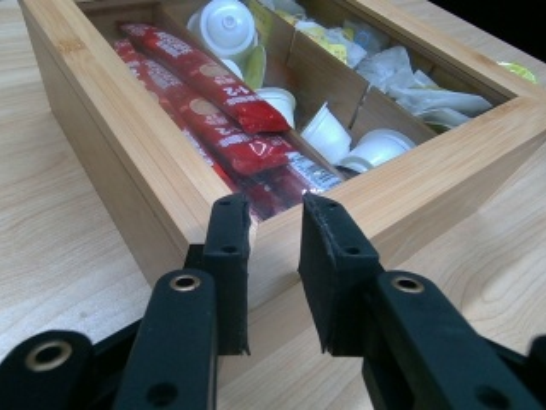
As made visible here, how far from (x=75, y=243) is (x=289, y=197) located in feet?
0.413

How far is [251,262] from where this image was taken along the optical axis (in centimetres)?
10.2

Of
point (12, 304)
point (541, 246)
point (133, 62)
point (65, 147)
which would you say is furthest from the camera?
point (541, 246)

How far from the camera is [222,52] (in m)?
0.247

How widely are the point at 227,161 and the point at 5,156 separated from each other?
170 mm

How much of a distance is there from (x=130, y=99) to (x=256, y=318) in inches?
4.10

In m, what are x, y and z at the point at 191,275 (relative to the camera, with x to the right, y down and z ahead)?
(-0.016, 0.013, 0.069)

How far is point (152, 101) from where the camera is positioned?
0.152 meters

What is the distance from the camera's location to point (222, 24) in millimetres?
240

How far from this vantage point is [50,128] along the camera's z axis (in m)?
0.247

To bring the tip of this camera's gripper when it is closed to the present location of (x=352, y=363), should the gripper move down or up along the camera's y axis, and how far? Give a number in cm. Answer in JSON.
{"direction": "down", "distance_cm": 7.2}

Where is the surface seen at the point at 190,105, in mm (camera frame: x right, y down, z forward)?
(-40, -48, 176)

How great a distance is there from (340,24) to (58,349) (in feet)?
0.999

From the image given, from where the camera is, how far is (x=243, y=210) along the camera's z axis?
0.302 ft

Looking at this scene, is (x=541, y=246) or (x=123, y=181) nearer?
(x=123, y=181)

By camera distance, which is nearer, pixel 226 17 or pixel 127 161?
pixel 127 161

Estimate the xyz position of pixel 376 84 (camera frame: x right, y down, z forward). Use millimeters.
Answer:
(64, -75, 238)

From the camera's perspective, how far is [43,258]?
18.7 cm

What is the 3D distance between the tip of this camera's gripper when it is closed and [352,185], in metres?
0.037

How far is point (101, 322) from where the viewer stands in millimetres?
174

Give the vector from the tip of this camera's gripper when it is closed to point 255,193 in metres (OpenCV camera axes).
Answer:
(-0.007, -0.012, 0.039)

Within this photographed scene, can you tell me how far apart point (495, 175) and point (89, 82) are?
20.7 centimetres

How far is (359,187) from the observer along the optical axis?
0.133 m

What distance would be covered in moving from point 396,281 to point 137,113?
120mm

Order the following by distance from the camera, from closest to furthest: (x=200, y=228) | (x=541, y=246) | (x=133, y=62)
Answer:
(x=200, y=228)
(x=133, y=62)
(x=541, y=246)

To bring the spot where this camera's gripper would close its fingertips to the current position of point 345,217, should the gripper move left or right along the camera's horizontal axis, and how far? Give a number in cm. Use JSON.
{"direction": "right", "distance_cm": 1.8}

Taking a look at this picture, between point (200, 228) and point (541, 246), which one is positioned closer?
point (200, 228)
